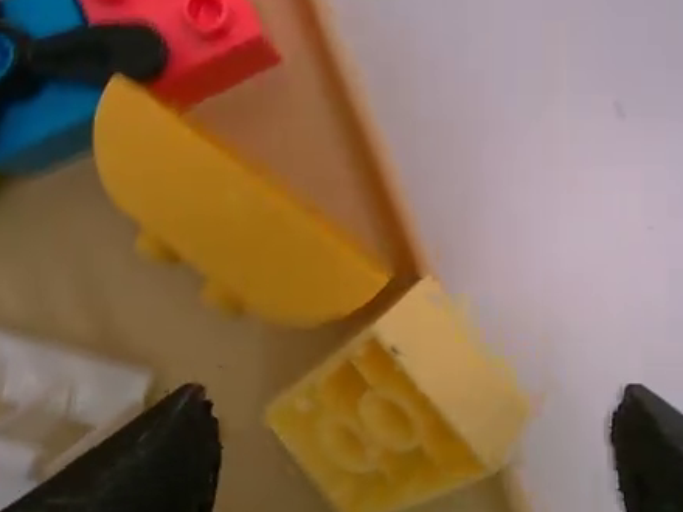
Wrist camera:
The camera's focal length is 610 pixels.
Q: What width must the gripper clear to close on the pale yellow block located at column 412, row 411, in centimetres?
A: about 3.3 cm
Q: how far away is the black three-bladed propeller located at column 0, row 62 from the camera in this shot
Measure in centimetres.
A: about 12.3 cm
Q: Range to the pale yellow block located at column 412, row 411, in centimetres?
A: about 11.2 cm
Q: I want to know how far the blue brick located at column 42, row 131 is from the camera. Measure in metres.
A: about 0.126 m
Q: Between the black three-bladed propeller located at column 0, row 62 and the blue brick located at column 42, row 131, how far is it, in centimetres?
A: about 1.6 cm
